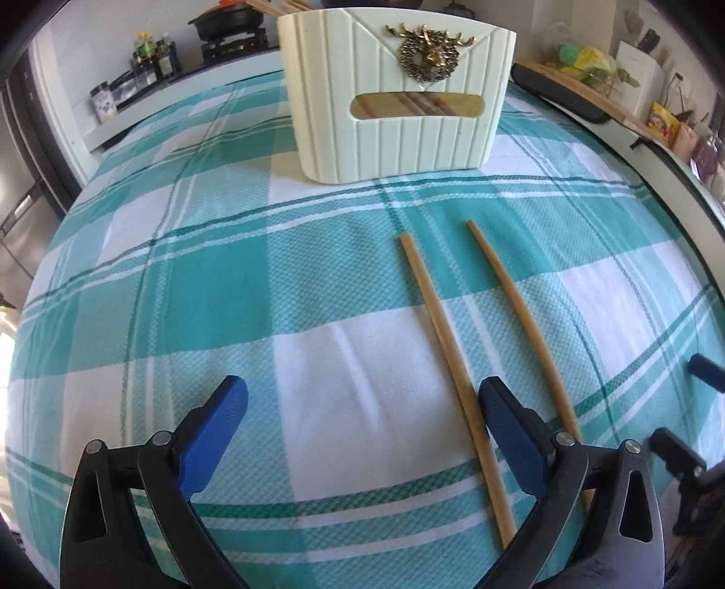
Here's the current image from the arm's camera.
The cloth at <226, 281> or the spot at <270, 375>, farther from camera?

The cloth at <226, 281>.

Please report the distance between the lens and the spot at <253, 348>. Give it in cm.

Around 12 cm.

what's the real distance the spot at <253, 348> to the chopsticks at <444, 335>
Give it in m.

Somewhere around 0.09 m.

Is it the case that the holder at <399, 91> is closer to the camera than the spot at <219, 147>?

Yes.

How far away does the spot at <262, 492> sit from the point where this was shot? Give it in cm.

Maybe 9 cm.

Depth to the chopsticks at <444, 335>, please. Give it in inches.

Somewhere near 5 in.

